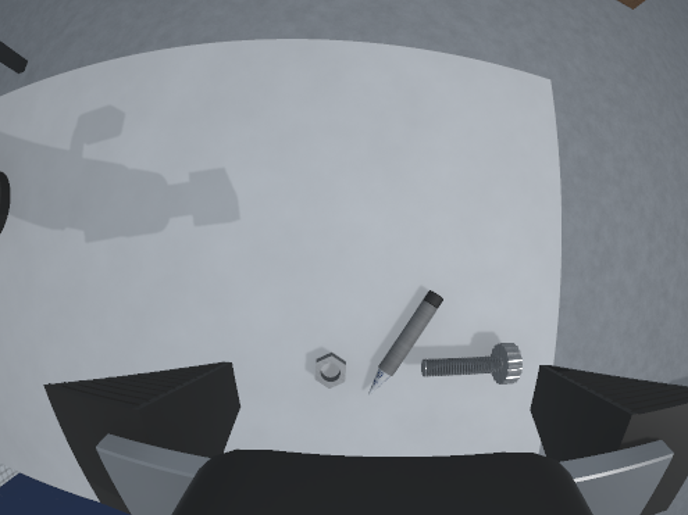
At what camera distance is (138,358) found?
0.29 metres

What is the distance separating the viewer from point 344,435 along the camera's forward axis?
0.971 ft

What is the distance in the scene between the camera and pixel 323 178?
0.996ft

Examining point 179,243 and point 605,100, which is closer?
point 179,243

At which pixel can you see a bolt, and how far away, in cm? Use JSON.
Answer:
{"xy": [498, 364], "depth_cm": 27.9}

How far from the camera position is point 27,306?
28.6 cm

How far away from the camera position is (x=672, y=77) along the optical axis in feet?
3.86

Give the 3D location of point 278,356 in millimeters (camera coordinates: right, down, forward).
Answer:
(-58, 85, 297)

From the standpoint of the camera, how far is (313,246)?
301mm

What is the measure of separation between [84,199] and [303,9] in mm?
1183

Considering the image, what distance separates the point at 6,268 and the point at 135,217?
212 mm

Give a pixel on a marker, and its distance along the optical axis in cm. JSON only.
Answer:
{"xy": [406, 339], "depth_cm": 28.7}

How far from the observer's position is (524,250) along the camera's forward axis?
309 millimetres

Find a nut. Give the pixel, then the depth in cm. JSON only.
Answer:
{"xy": [327, 379], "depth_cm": 28.9}

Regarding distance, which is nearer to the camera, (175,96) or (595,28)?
(175,96)

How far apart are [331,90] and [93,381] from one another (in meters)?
0.30

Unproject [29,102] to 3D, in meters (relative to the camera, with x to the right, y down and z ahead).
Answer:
(-0.402, -0.205, 0.294)

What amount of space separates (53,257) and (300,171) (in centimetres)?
28.3

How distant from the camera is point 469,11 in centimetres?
112.1

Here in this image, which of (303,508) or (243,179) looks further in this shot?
(243,179)
